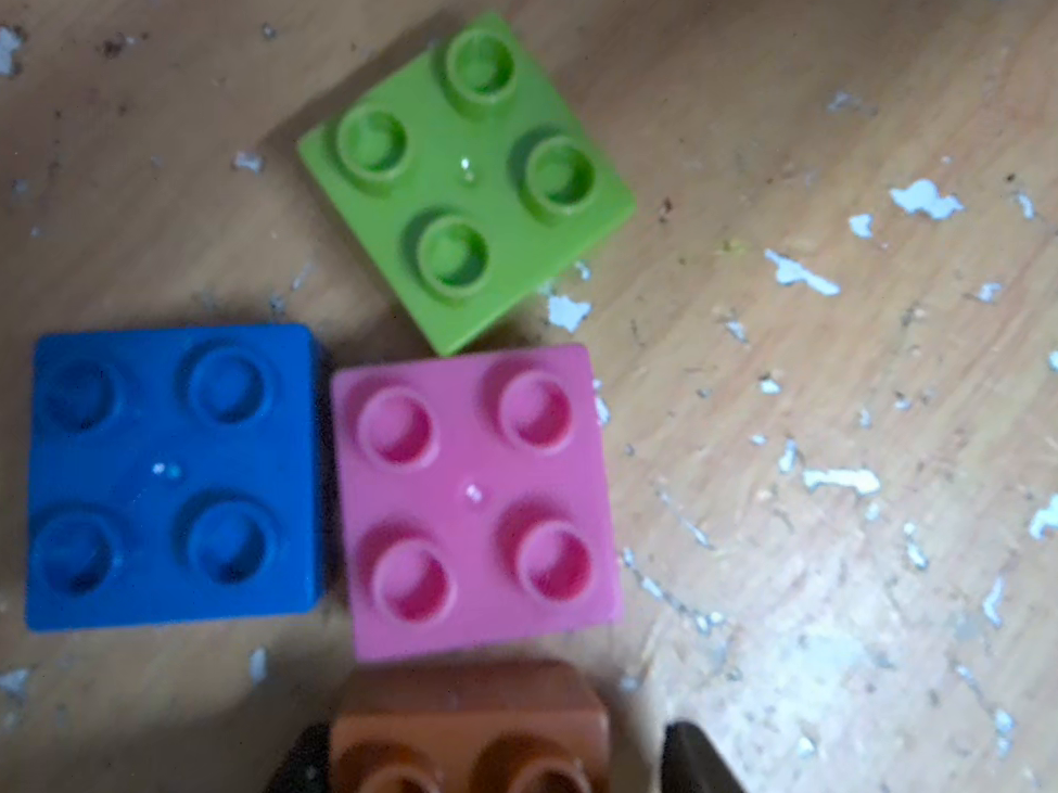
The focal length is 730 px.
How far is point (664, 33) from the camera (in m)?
0.11
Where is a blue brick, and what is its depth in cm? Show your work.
Location: (177, 457)
Edge pixels: (29, 483), (322, 470)
Size in pixels = √((322 - 29)² + (483 - 470)²) = 293 px
Actual size ≈ 3.0 cm
Distance from the camera = focal length · actual size / size in pixels = 730 · 3.0 / 293 = 7.5 cm
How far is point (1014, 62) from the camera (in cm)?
11.9
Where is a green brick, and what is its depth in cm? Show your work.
Location: (474, 190)
Edge pixels: (395, 74), (542, 285)
Size in pixels = √((542 - 395)² + (285 - 74)²) = 257 px
Actual size ≈ 3.0 cm
Distance from the camera = focal length · actual size / size in pixels = 730 · 3.0 / 257 = 8.5 cm
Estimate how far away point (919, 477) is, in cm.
10.9
